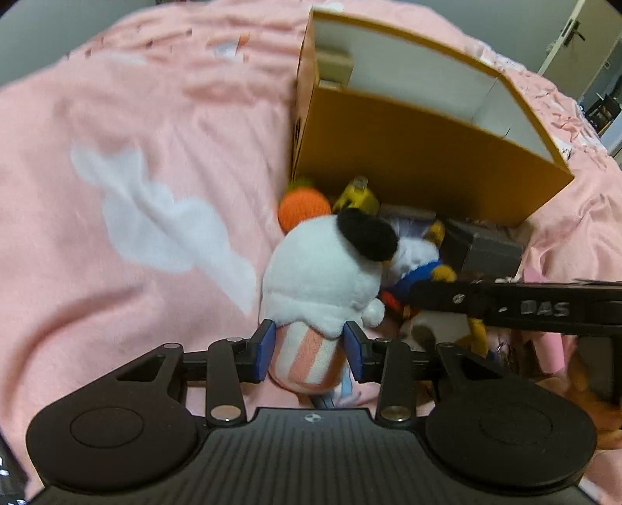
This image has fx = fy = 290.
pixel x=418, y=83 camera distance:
35.1 centimeters
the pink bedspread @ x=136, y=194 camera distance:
15.3 centimeters
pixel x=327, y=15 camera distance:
26.5 centimeters
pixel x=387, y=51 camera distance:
30.9 centimeters
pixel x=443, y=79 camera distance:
33.8 centimeters
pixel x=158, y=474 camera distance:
3.7 centimeters
